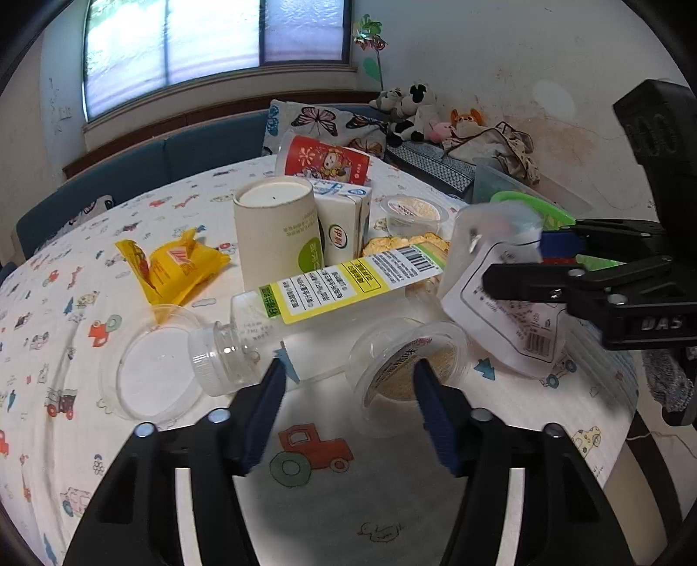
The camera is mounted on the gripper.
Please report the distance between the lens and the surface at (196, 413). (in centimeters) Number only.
13.5
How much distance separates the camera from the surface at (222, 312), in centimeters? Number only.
19.3
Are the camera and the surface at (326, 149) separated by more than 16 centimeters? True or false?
true
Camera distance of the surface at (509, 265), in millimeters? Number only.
110
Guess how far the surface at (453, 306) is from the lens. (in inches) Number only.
5.0
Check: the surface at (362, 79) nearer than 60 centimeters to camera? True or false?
false
